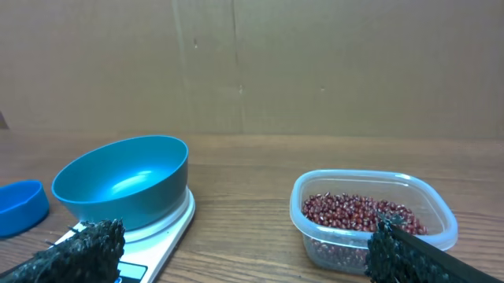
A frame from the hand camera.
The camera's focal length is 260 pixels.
TCP approach offset of the deep blue bowl seen at (123, 181): 26.6 cm
lateral correction for the small blue scoop seen at (24, 204): 33.0 cm left
alignment offset from the tool axis to the white scale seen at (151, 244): 12.2 cm left, 17.4 cm down
required lateral move for the deep blue bowl seen at (123, 181): left
end effector approach distance the white scale: 15.8 cm
the small blue scoop seen at (24, 204) along-axis offset from the fingertips: 22.2 cm
